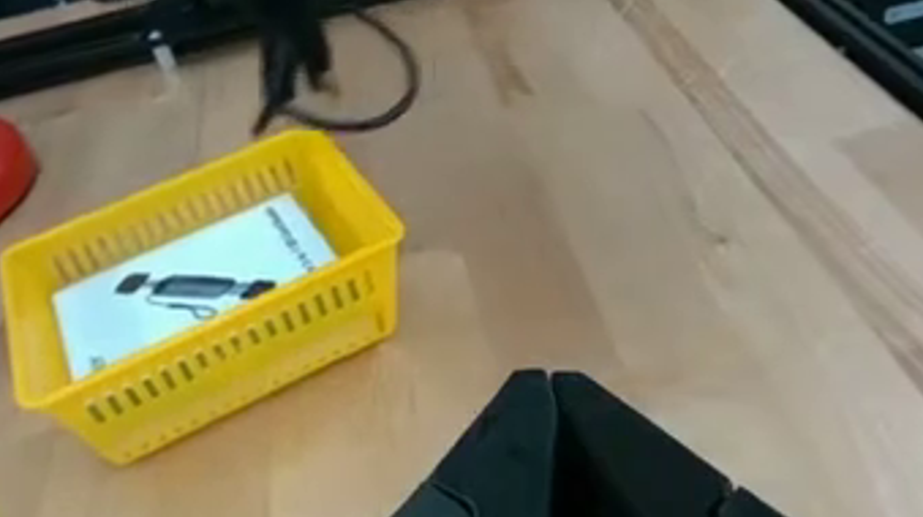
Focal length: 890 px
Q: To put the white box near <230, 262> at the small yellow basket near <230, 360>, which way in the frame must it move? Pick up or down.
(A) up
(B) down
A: B
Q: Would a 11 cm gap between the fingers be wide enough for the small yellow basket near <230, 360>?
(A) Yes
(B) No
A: B
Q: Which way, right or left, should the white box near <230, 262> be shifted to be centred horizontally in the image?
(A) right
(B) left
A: A
